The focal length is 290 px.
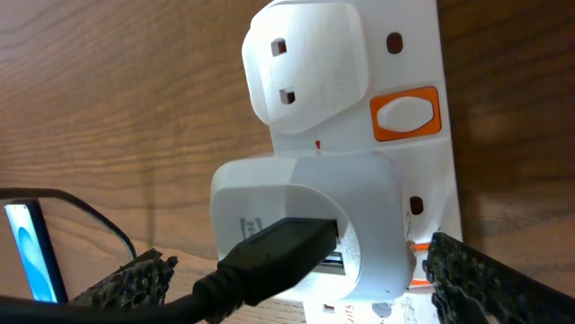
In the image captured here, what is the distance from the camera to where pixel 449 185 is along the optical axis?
9.8 cm

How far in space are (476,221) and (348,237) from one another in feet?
0.228

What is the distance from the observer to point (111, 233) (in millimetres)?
249

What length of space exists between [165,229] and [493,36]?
0.707 ft

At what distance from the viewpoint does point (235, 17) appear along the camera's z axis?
14.8 cm

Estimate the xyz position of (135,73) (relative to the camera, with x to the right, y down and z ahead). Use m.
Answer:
(-0.099, -0.058, 0.193)

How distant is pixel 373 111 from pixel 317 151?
26mm

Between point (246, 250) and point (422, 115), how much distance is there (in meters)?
0.071

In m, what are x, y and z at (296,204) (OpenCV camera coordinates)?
(0.003, 0.012, 0.082)

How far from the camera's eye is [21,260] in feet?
1.207

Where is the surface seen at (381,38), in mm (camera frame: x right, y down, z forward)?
(31, -39, 93)

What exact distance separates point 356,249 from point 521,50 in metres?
0.088

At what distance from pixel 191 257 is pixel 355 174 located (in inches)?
6.44

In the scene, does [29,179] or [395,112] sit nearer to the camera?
[395,112]

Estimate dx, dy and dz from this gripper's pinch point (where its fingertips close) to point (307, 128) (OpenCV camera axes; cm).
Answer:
(0.9, -4.7, 1.5)

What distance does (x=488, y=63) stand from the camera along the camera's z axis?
102 mm

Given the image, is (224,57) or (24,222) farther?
(24,222)

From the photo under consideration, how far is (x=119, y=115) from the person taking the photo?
21.0 cm

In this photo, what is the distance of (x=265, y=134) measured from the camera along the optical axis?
15.4cm

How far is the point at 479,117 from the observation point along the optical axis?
106 mm

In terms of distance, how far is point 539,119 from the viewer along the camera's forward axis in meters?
0.098

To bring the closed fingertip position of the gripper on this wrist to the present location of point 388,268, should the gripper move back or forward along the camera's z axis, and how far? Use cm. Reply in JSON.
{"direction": "back", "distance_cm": 1.8}

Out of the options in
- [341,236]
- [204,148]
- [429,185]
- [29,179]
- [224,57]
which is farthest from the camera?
[29,179]

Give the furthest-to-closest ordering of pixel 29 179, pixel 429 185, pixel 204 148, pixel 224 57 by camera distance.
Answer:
pixel 29 179 → pixel 204 148 → pixel 224 57 → pixel 429 185

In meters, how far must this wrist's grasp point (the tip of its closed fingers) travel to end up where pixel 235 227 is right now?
0.021

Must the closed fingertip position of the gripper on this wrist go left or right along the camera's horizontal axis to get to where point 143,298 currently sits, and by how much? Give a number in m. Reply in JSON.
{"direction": "left", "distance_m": 0.038}
